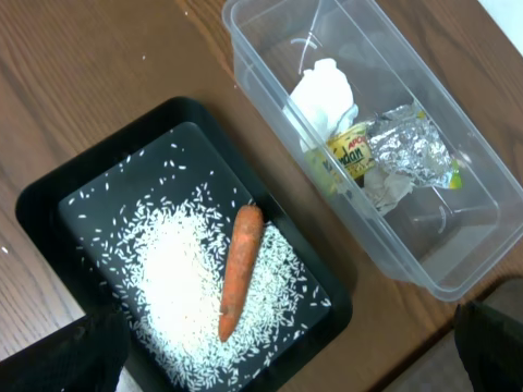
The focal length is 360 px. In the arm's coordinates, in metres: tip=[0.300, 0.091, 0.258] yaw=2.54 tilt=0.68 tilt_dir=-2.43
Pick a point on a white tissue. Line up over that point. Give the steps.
White tissue: at (321, 94)
Spot straight below the gripper: (233, 283)
Error right in the picture ≈ 0.085 m
Error up in the picture ≈ 0.196 m
Picture right, in the arm's axes = (cos(yaw), sin(yaw)) = (cos(2.54), sin(2.54)) = (-0.824, 0.566)
Picture up, in the arm's axes = (-sin(yaw), cos(yaw)) = (-0.566, -0.824)
Move = error right × picture right + error up × picture up = 0.085 × (-0.824, 0.566) + 0.196 × (-0.566, -0.824) = (-0.181, -0.113) m
Goal = tip + move = (0.300, 0.091) + (-0.181, -0.113) = (0.119, -0.022) m
Distance to move = √((-0.181)² + (-0.113)²) = 0.213 m
Lined up before moving (within 0.02 m)? 0.213 ≥ 0.02, so no
